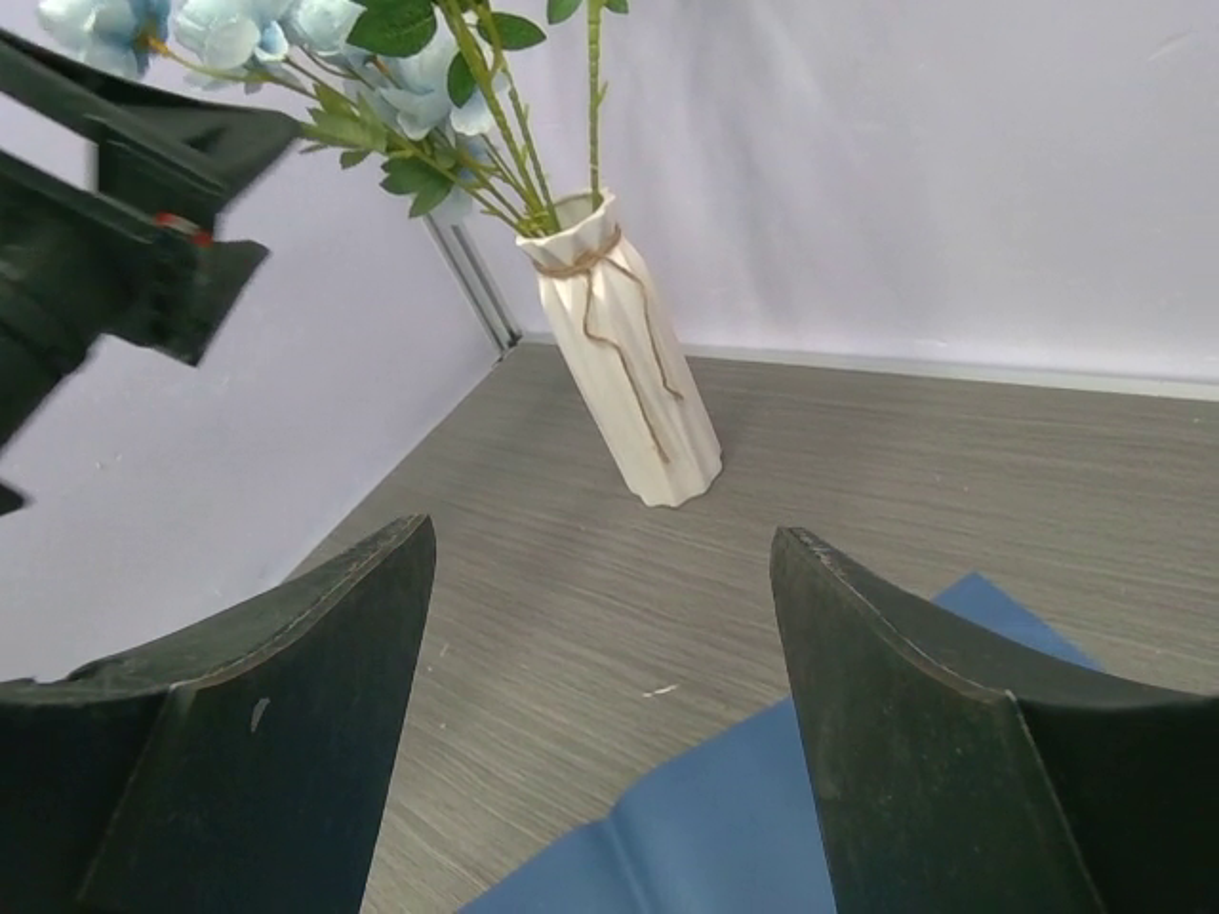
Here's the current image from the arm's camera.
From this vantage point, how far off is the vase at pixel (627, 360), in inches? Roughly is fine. ~20 in.
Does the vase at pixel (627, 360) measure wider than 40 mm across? Yes.
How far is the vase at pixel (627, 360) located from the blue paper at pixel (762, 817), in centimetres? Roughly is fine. ~29 cm.
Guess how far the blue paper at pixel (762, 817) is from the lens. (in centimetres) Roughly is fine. ~39 cm.
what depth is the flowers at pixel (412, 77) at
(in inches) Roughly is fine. ~14 in.
